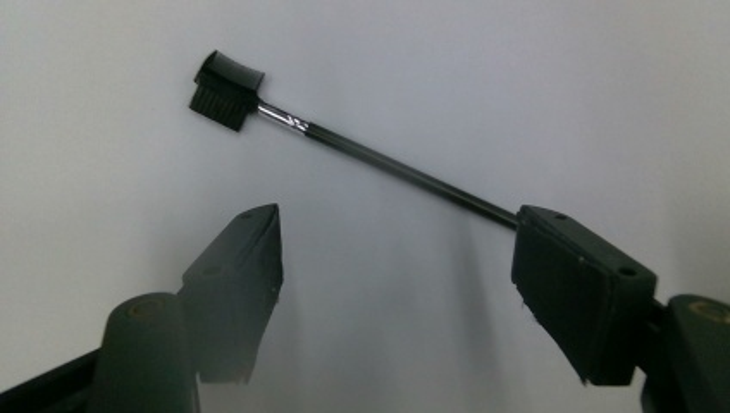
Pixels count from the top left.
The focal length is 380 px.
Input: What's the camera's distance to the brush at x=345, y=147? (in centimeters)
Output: 14 cm
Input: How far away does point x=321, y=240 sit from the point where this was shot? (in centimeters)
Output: 15 cm
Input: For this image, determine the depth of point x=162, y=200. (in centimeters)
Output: 15 cm
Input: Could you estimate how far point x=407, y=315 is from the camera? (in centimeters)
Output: 14 cm
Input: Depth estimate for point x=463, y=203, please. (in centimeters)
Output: 14 cm
